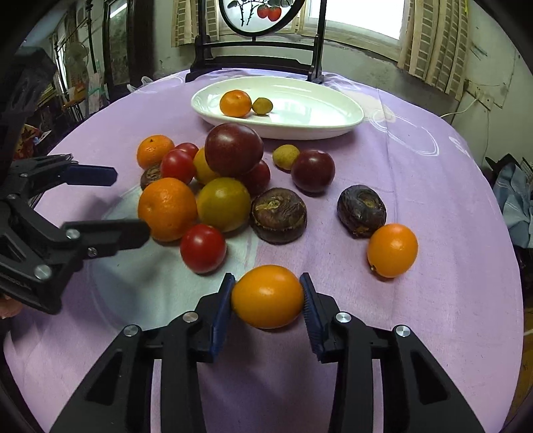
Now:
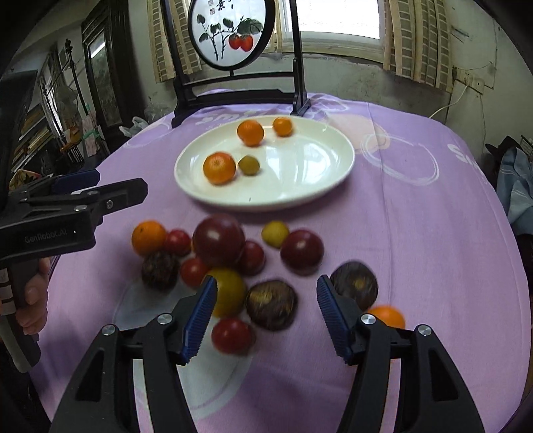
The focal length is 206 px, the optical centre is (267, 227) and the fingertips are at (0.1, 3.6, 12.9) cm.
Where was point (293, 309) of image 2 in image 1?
[303, 219]
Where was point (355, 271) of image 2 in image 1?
[366, 192]
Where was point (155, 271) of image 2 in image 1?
[157, 178]
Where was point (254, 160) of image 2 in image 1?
[268, 102]
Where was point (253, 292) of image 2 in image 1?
[259, 204]
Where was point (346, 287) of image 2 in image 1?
[357, 203]
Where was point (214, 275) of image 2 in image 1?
[220, 182]
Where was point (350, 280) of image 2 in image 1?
[361, 199]
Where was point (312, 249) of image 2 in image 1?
[325, 166]
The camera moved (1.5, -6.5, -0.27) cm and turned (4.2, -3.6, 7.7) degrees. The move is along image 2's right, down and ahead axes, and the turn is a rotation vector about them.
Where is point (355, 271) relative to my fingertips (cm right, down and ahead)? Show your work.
Match in image 1: (366, 192)
Lens distortion: too large to triangulate
Depth ≈ 15.5 cm
Right of the camera ≈ 7.2 cm
Down from the camera ≈ 3.6 cm
Offset = (right, down, depth) − fingertips = (7.2, 3.6, 15.5) − (0.1, 3.6, 12.9) = (7.1, 0.0, 2.6) cm
Between the fingers? no
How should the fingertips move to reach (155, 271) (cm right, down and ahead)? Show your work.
Match in image 1: (157, 178)
Lens distortion: too large to triangulate
Depth ≈ 17.3 cm
Right of the camera ≈ -10.8 cm
Down from the camera ≈ 4.3 cm
Offset = (right, down, depth) − fingertips = (-10.8, 4.3, 17.3) − (0.1, 3.6, 12.9) = (-10.9, 0.7, 4.4) cm
Between the fingers? no
